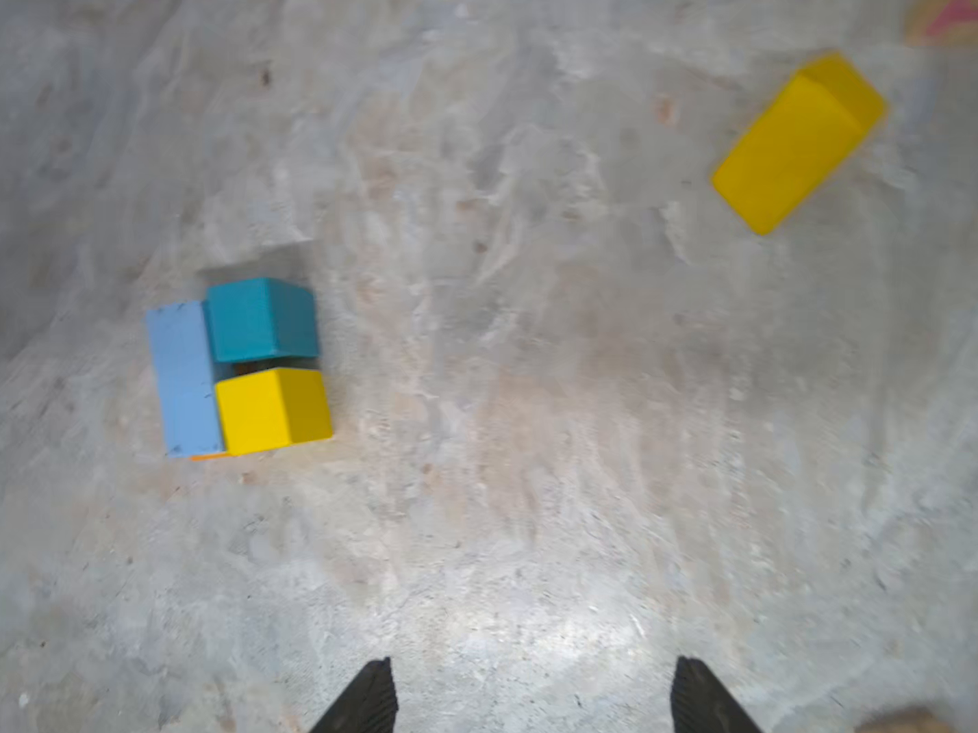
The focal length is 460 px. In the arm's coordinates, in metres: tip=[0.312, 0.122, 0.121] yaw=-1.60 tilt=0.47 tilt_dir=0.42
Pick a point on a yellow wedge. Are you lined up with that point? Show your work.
Yellow wedge: pixel (796, 141)
Spot straight below the gripper: (579, 537)
Error right in the image ≈ 0.074 m
Error up in the image ≈ 0.135 m
Image right, in the arm's axes = (cos(yaw), sin(yaw)) = (cos(-1.60), sin(-1.60)) = (-0.029, -1.000)
Image up, in the arm's axes = (-sin(yaw), cos(yaw)) = (1.000, -0.029)
Move = error right * image right + error up * image up = 0.074 * (-0.029, -1.000) + 0.135 * (1.000, -0.029) = (0.133, -0.078) m
New position = tip + move = (0.312, 0.122) + (0.133, -0.078) = (0.445, 0.044) m
Distance to move = sqrt(0.133^2 + (-0.078)^2) = 0.154 m
Lined up (within 0.02 m)? 0.154 >= 0.02, so no
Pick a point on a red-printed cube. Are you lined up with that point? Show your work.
Red-printed cube: pixel (963, 13)
Spot straight below the gripper: (579, 537)
Error right in the image ≈ 0.123 m
Error up in the image ≈ 0.171 m
Image right, in the arm's axes = (cos(yaw), sin(yaw)) = (cos(-1.60), sin(-1.60)) = (-0.029, -1.000)
Image up, in the arm's axes = (-sin(yaw), cos(yaw)) = (1.000, -0.029)
Move = error right * image right + error up * image up = 0.123 * (-0.029, -1.000) + 0.171 * (1.000, -0.029) = (0.167, -0.128) m
New position = tip + move = (0.312, 0.122) + (0.167, -0.128) = (0.479, -0.006) m
Distance to move = sqrt(0.167^2 + (-0.128)^2) = 0.210 m
Lined up (within 0.02 m)? 0.210 >= 0.02, so no
